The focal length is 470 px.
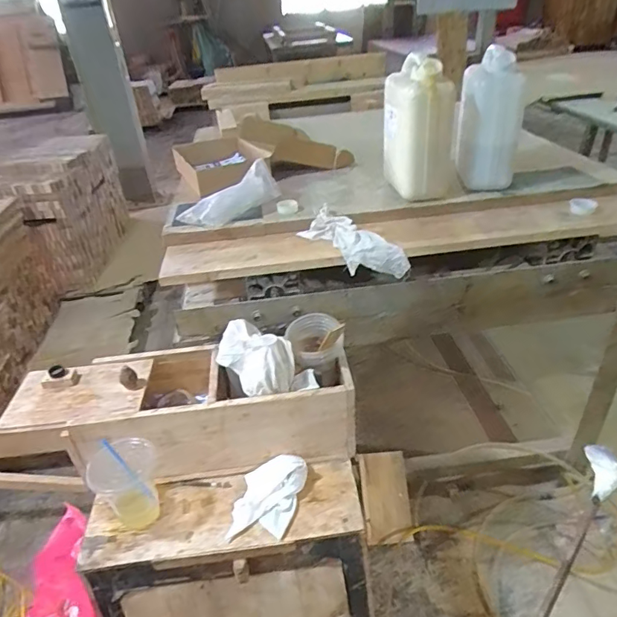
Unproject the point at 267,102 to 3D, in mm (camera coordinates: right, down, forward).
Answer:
(-208, -1034, 2360)

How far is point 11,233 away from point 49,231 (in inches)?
11.38

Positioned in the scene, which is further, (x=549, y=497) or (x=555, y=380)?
(x=555, y=380)

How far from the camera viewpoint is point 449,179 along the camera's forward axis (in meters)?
1.111

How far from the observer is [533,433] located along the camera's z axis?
1.676 metres

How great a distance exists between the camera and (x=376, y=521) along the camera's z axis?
4.224 feet

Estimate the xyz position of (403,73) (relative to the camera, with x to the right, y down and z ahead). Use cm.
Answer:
(21.3, -52.5, 104.9)

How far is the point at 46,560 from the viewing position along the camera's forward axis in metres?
0.922

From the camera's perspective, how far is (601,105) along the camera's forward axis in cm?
216.6

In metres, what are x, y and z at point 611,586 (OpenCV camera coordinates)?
(0.799, 0.734, 1.239)

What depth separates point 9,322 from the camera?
179.0 cm

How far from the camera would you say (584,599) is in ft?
4.091

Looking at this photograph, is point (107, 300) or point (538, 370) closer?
point (538, 370)

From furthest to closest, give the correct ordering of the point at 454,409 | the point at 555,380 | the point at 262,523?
the point at 555,380
the point at 454,409
the point at 262,523

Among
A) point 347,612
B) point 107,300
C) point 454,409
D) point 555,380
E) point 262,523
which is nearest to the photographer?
point 262,523

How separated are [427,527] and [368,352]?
2.695 feet

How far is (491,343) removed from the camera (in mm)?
1997

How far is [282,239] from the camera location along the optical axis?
1.028 m

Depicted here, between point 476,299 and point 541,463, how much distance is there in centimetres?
68.0

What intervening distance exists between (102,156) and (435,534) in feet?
7.131

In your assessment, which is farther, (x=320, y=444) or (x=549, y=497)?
(x=549, y=497)

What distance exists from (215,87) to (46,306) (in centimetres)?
132.3

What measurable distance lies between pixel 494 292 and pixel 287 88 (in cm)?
178.2
